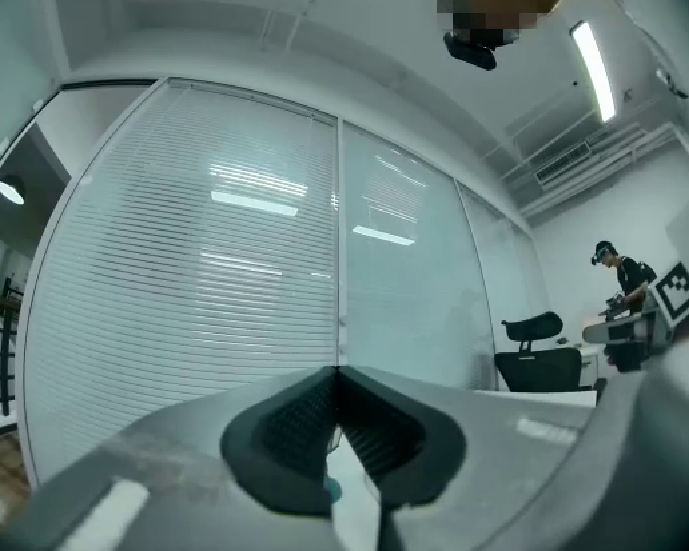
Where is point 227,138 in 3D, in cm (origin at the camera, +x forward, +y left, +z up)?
(69.8, 51.6, 61.5)

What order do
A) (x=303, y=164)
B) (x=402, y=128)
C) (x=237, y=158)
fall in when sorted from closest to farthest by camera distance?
1. (x=237, y=158)
2. (x=303, y=164)
3. (x=402, y=128)

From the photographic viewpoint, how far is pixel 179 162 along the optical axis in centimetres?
57.1

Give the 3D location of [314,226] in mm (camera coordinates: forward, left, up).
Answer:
(765, 116, 194)

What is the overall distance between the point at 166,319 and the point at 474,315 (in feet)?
4.63

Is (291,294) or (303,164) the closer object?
(291,294)

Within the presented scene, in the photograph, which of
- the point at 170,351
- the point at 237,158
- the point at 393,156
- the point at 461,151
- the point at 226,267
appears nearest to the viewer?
the point at 170,351

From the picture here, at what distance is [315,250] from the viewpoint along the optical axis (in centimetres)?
73.6

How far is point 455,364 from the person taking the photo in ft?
2.96

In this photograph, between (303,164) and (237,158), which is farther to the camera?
(303,164)

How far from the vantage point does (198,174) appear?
0.60 metres

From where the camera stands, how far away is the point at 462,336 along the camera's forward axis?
97.5cm

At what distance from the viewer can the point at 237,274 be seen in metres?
0.58

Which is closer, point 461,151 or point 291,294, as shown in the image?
point 291,294

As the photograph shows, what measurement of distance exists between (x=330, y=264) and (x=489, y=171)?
277.6 cm

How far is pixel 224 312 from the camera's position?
536 mm

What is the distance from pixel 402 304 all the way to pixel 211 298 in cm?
71.6

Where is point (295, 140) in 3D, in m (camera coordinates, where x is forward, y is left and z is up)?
(0.866, 0.237, 0.678)

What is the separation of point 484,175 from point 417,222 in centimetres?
178.7

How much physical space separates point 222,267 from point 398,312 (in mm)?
682

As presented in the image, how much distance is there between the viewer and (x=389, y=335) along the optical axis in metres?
0.77

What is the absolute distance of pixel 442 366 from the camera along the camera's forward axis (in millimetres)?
859

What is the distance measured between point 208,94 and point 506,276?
2446mm
